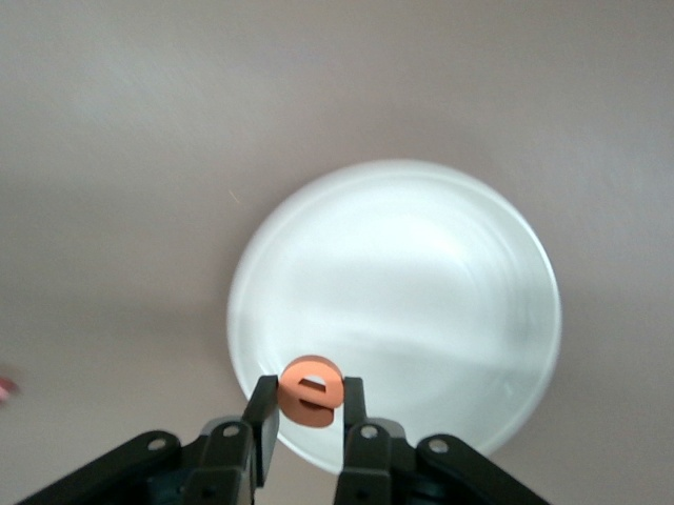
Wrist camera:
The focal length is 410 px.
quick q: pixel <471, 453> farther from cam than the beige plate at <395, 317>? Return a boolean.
False
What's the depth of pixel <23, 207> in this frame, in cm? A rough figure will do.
Around 25 centimeters
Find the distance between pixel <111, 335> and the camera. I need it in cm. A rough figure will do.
Around 26 centimeters
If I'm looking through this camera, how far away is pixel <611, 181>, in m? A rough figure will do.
Around 0.26 meters
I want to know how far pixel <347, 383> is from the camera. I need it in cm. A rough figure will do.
Around 15 centimeters
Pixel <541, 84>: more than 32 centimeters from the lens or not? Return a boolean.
False
